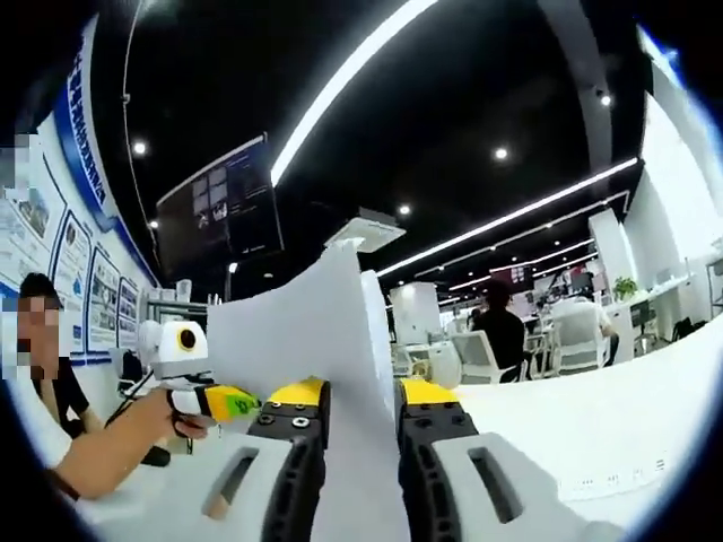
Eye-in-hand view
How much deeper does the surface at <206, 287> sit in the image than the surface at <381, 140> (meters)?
1.84

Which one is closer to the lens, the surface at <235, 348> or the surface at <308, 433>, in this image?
surface at <308, 433>

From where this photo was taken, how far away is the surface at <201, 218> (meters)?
0.65

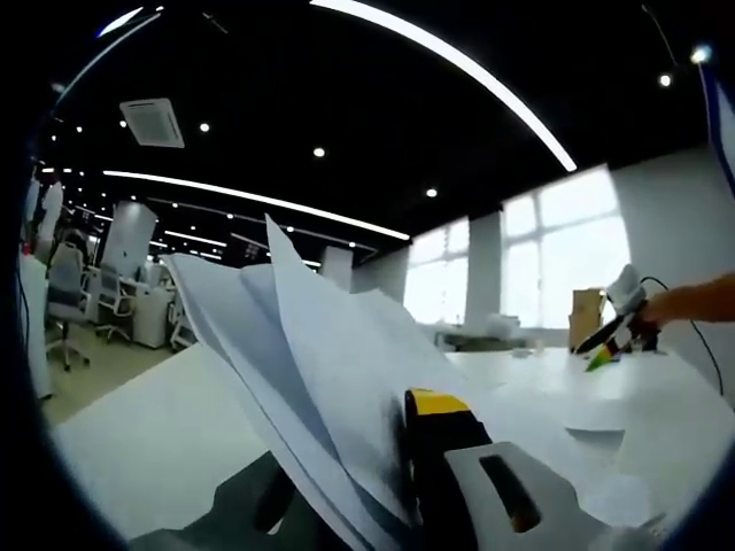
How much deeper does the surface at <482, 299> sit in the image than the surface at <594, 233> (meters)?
1.30

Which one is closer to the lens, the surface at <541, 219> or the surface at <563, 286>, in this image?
surface at <563, 286>

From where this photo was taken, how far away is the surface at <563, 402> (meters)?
0.32

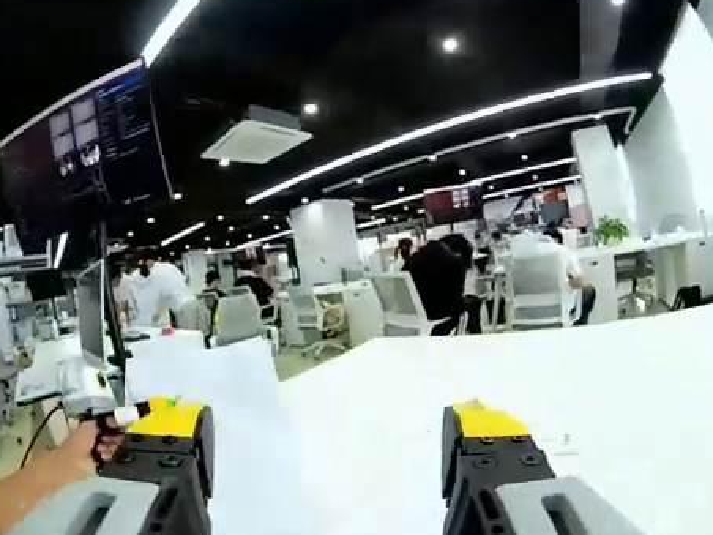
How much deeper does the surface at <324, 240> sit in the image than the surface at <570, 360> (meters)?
4.92

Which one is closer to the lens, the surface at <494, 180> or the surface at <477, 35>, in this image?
surface at <477, 35>

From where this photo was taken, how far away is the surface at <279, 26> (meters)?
2.18

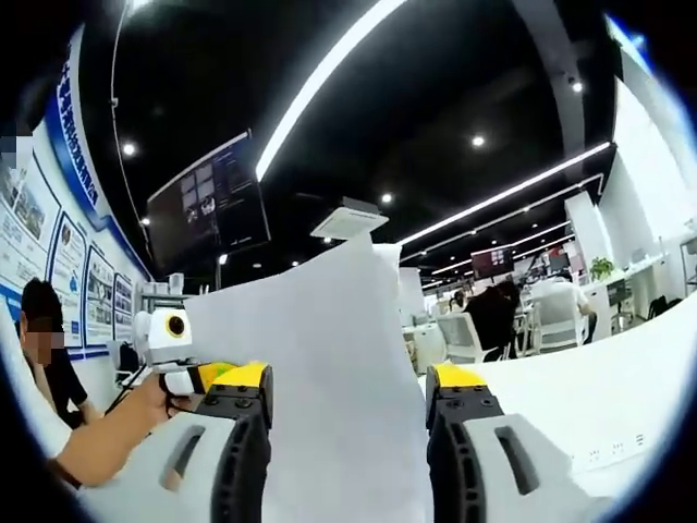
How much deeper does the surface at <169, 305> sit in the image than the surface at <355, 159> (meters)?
0.93

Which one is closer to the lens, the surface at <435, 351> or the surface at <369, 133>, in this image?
surface at <369, 133>

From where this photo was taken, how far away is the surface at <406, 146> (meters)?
2.67

